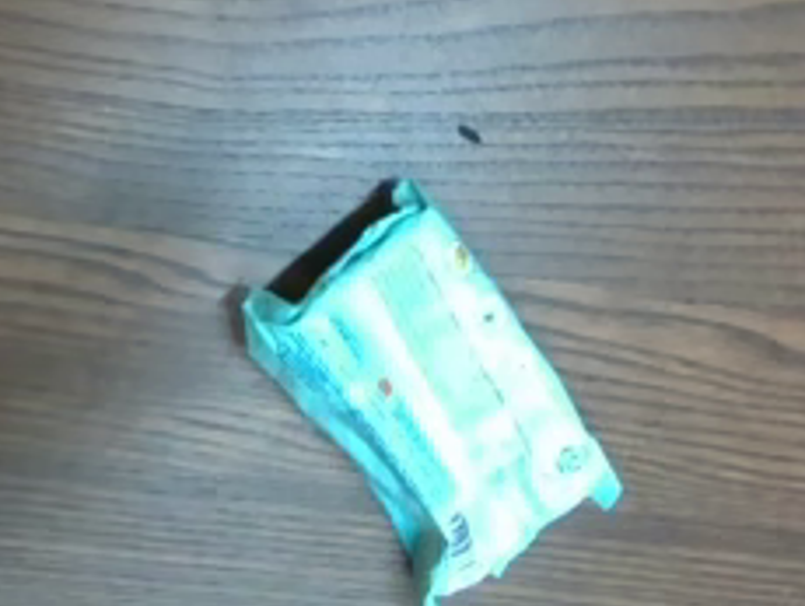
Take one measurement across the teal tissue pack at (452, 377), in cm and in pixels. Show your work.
Actual size ~ 6.6 cm
Endpoints: (343, 450), (524, 330)
Size in the image = sqrt((524 - 343)**2 + (450 - 330)**2) = 217 px
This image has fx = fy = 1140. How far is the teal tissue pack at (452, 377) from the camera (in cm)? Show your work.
Depth = focal length * actual size / size in the image = 1140 * 6.6 / 217 = 34.7 cm
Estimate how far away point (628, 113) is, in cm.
38.4
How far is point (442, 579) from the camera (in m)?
0.349
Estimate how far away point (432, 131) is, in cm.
37.1
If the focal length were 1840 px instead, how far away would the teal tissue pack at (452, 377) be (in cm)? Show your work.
Depth = focal length * actual size / size in the image = 1840 * 6.6 / 217 = 56.0 cm
